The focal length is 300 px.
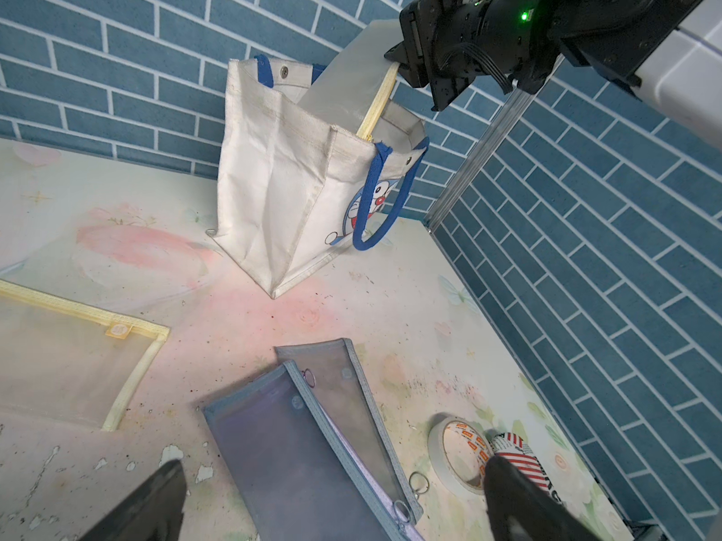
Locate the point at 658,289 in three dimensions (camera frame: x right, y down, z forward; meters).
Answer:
(0.495, 0.031, 0.554)

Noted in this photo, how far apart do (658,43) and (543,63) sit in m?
0.079

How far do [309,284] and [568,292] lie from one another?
53.5 cm

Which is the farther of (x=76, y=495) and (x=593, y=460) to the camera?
(x=593, y=460)

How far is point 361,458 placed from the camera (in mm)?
358

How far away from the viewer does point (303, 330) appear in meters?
0.435

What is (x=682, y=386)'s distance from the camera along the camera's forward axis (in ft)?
1.716

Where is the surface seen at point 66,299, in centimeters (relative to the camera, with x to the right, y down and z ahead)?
(-32.5, 2.9, 30.7)

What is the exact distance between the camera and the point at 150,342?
320mm

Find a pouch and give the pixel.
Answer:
(347, 75)

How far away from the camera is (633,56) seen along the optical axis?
215 millimetres

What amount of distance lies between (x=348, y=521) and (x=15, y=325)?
1.264 feet

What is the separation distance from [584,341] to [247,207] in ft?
2.202

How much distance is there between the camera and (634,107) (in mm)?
588

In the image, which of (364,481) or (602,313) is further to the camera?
(602,313)

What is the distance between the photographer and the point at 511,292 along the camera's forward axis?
75.7 centimetres

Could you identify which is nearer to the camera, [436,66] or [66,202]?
[436,66]

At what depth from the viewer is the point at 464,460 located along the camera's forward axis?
0.423 m
